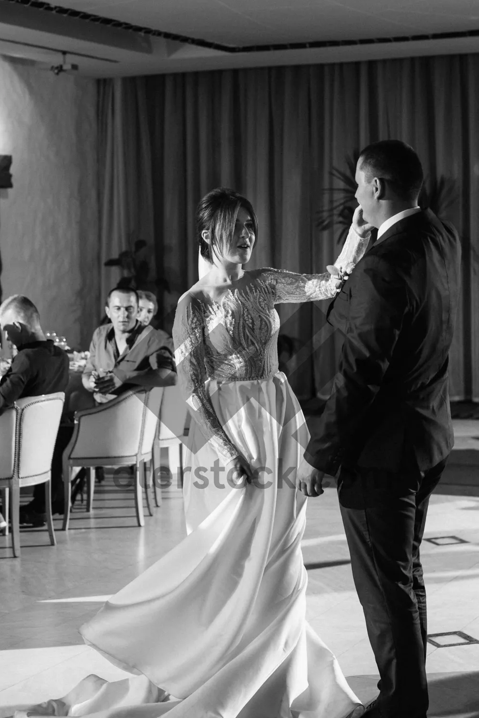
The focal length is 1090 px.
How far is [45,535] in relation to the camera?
20.2 ft

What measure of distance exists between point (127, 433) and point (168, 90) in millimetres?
7003

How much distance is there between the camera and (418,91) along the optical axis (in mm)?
11280

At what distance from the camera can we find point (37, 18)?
31.1 feet

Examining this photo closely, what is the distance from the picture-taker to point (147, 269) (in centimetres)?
1218

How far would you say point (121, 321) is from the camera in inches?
271

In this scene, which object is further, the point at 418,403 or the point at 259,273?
the point at 259,273

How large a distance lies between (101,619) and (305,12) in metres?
6.77

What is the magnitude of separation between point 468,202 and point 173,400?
5374 millimetres

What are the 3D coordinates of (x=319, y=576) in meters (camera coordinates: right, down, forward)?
(0.38, 1.02, 5.10)

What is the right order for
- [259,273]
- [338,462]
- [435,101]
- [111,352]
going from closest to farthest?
1. [338,462]
2. [259,273]
3. [111,352]
4. [435,101]

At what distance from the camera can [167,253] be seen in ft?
40.8

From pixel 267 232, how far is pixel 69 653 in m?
8.53

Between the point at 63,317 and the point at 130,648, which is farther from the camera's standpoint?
the point at 63,317

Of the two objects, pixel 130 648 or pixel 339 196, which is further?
pixel 339 196

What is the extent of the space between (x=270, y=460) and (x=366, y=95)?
350 inches

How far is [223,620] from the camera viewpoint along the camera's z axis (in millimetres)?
3172

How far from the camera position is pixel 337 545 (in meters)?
5.76

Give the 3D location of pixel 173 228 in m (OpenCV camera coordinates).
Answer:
(-0.75, -1.48, 12.47)

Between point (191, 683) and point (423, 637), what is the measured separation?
0.68 meters

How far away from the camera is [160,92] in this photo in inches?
490

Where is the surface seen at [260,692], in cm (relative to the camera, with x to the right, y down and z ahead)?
(6, 97, 318)

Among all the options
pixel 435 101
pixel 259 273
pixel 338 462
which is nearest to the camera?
pixel 338 462
